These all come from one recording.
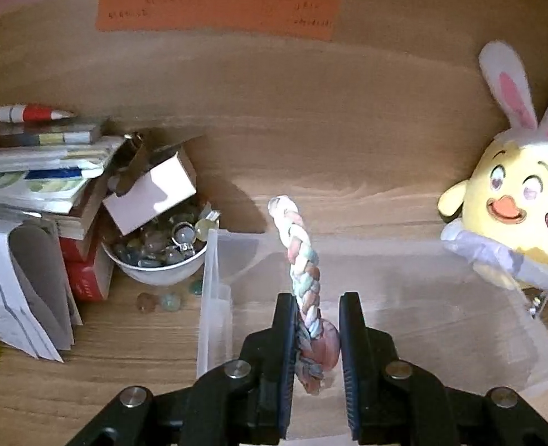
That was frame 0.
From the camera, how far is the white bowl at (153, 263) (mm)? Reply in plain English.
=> Looks like 259 mm.
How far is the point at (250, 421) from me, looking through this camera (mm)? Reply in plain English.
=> Roughly 68 mm from the viewpoint.
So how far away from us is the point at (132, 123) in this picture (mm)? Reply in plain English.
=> It's 289 mm away.
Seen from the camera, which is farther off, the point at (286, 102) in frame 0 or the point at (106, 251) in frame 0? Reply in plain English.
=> The point at (286, 102) in frame 0 is further away.
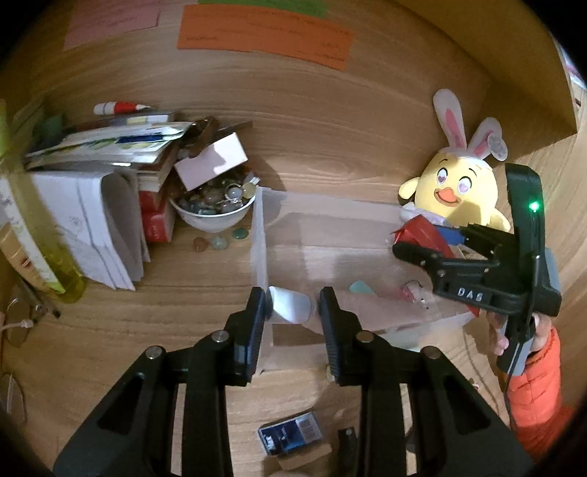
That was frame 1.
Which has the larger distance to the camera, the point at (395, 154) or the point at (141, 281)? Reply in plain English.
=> Probably the point at (395, 154).
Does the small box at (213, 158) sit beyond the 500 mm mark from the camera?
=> No.
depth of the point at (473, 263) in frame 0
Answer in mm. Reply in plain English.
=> 301 mm from the camera.
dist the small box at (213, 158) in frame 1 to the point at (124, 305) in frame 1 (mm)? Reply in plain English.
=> Roughly 179 mm in a straight line.
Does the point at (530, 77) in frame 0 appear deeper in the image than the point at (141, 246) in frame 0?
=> Yes.
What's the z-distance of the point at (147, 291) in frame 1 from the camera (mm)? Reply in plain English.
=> Looks like 193 mm.
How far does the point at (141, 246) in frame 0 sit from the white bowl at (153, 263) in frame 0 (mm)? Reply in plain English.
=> Around 19 mm.
